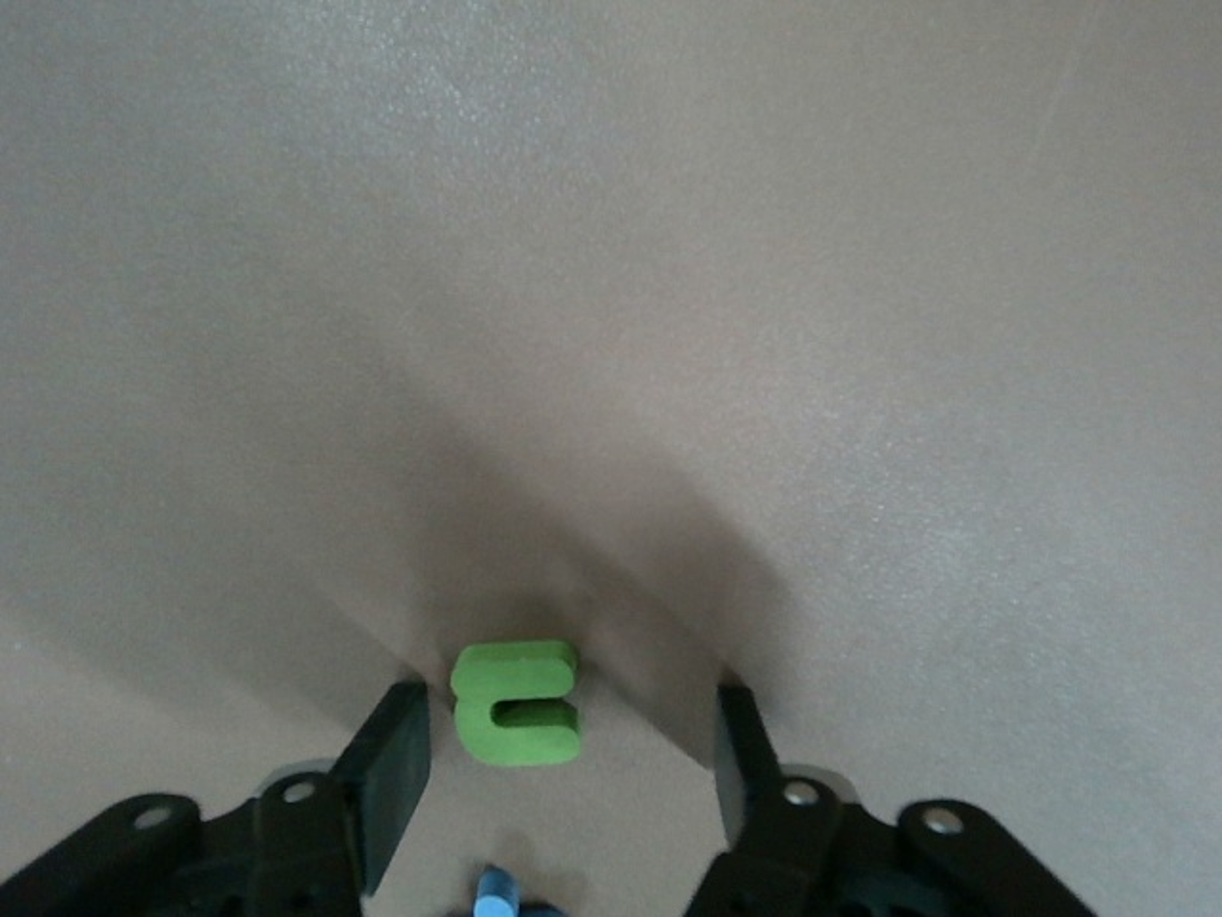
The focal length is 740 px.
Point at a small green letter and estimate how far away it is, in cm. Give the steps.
Location: (516, 721)
Endpoints: (513, 643), (516, 765)
Apparent size = √((516 - 513)² + (765 - 643)²) = 122 px
True size ≈ 2.5 cm
Distance = focal length · true size / apparent size = 740 · 2.5 / 122 = 15.2 cm
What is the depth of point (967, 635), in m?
0.148
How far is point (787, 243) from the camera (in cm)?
13.3
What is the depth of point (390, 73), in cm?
12.7
